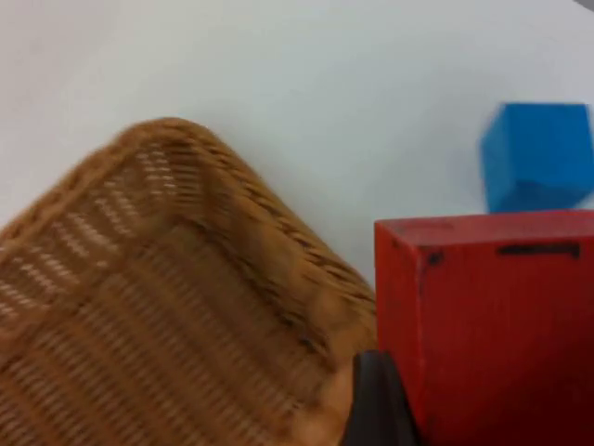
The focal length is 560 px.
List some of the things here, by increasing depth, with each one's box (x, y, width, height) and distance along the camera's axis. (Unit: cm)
blue block: [481, 103, 113, 110]; 31.0 cm
brown wicker basket: [0, 119, 376, 327]; 33.1 cm

